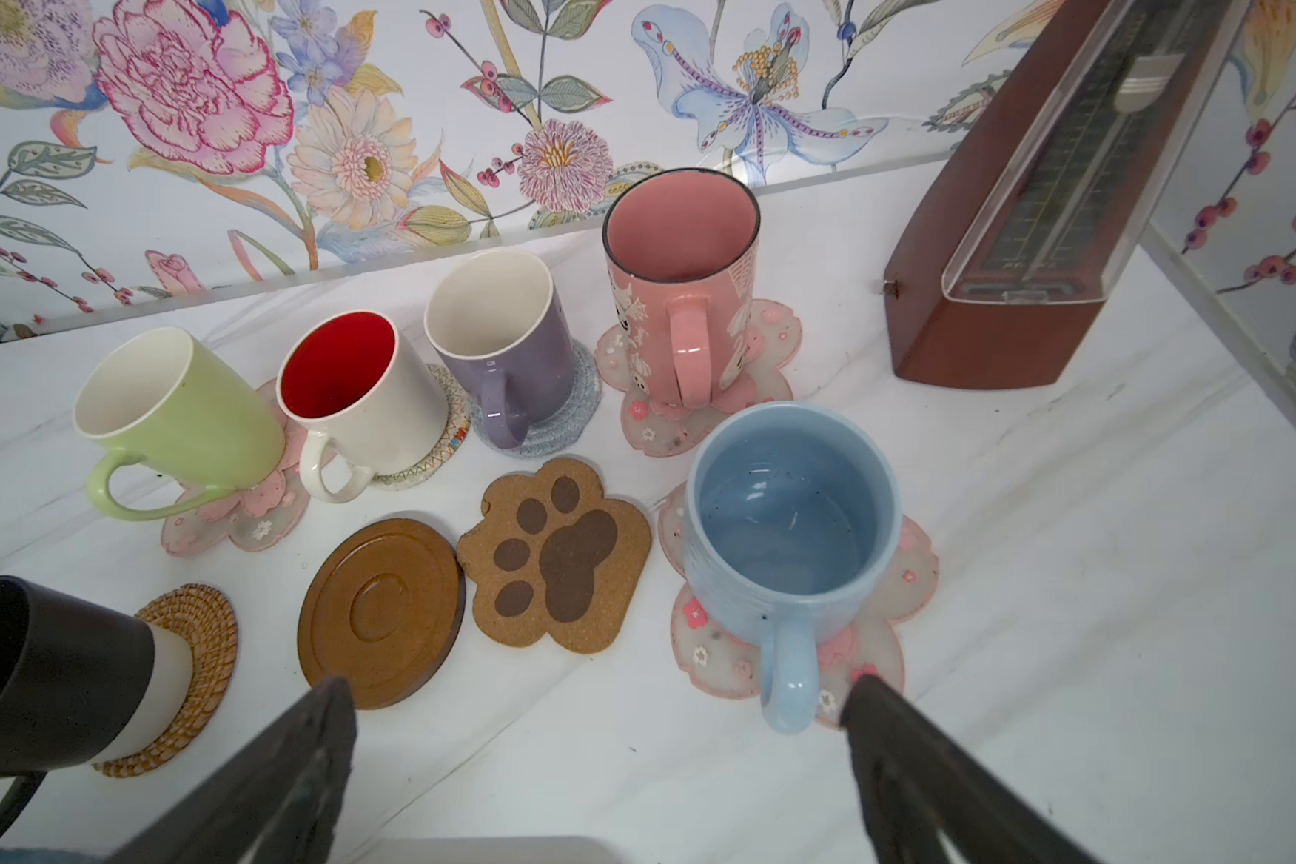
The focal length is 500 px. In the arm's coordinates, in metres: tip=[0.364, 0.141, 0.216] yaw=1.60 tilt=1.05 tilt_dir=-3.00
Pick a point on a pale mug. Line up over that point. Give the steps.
Pale mug: at (166, 405)
Spot straight below the gripper: (665, 740)
Offset right in the picture ≈ -0.283 m
Offset up in the picture ≈ 0.167 m
Picture right, in the arm's axes = (cos(yaw), sin(yaw)) = (cos(1.60), sin(1.60)) = (-0.029, 1.000)
Picture up, in the arm's axes = (-sin(yaw), cos(yaw)) = (-1.000, -0.029)
Move = offset right * picture right + offset up * picture up = -0.283 * (-0.029, 1.000) + 0.167 * (-1.000, -0.029) = (-0.159, -0.288) m
New position = tip + move = (0.364, 0.141) + (-0.159, -0.288) = (0.205, -0.147) m
Length of the move = sqrt((-0.159)^2 + (-0.288)^2) = 0.329 m
Already lined up (within 0.02 m)? 0.329 >= 0.02, so no
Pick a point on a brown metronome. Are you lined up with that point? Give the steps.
Brown metronome: at (1009, 257)
Spot straight below the gripper: (665, 740)
Offset right in the picture ≈ 0.209 m
Offset up in the picture ≈ 0.201 m
Picture right, in the arm's axes = (cos(yaw), sin(yaw)) = (cos(1.60), sin(1.60)) = (-0.029, 1.000)
Picture up, in the arm's axes = (-sin(yaw), cos(yaw)) = (-1.000, -0.029)
Move = offset right * picture right + offset up * picture up = 0.209 * (-0.029, 1.000) + 0.201 * (-1.000, -0.029) = (-0.207, 0.203) m
New position = tip + move = (0.364, 0.141) + (-0.207, 0.203) = (0.157, 0.344) m
Length of the move = sqrt((-0.207)^2 + 0.203^2) = 0.290 m
Lined up (within 0.02 m)? 0.290 >= 0.02, so no
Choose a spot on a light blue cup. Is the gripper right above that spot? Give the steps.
Light blue cup: at (793, 523)
Spot straight below the gripper: (665, 740)
Offset right in the picture ≈ 0.086 m
Offset up in the picture ≈ 0.103 m
Picture right, in the arm's axes = (cos(yaw), sin(yaw)) = (cos(1.60), sin(1.60)) = (-0.029, 1.000)
Picture up, in the arm's axes = (-sin(yaw), cos(yaw)) = (-1.000, -0.029)
Move = offset right * picture right + offset up * picture up = 0.086 * (-0.029, 1.000) + 0.103 * (-1.000, -0.029) = (-0.105, 0.083) m
New position = tip + move = (0.364, 0.141) + (-0.105, 0.083) = (0.259, 0.224) m
Length of the move = sqrt((-0.105)^2 + 0.083^2) = 0.134 m
Lined up (within 0.02 m)? 0.134 >= 0.02, so no
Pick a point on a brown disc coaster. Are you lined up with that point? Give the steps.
Brown disc coaster: at (383, 608)
Spot straight below the gripper: (665, 740)
Offset right in the picture ≈ -0.173 m
Offset up in the picture ≈ 0.071 m
Picture right, in the arm's axes = (cos(yaw), sin(yaw)) = (cos(1.60), sin(1.60)) = (-0.029, 1.000)
Picture up, in the arm's axes = (-sin(yaw), cos(yaw)) = (-1.000, -0.029)
Move = offset right * picture right + offset up * picture up = -0.173 * (-0.029, 1.000) + 0.071 * (-1.000, -0.029) = (-0.066, -0.175) m
New position = tip + move = (0.364, 0.141) + (-0.066, -0.175) = (0.298, -0.034) m
Length of the move = sqrt((-0.066)^2 + (-0.175)^2) = 0.187 m
Lined up (within 0.02 m)? 0.187 >= 0.02, so no
